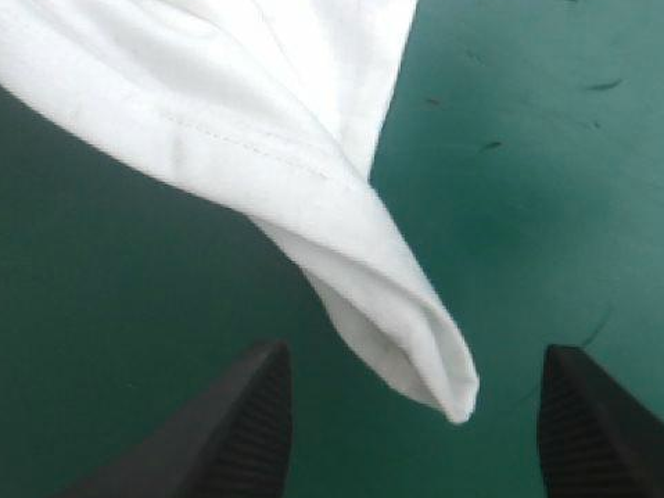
remaining TCP advance to the white cloth near <219, 49> - 0.060 m
Image vertical correction to aim the jaws at the white cloth near <219, 49> - up
the white cloth near <219, 49> side relative to gripper (left/right) - left
